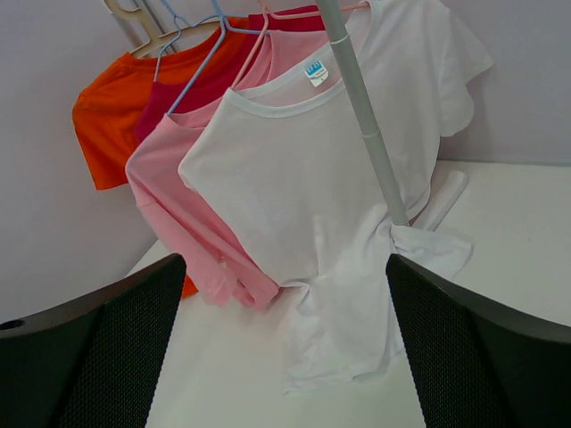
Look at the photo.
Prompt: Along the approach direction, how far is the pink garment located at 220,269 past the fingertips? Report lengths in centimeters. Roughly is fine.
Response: 19 cm

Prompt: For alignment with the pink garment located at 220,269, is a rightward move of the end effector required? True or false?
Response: false

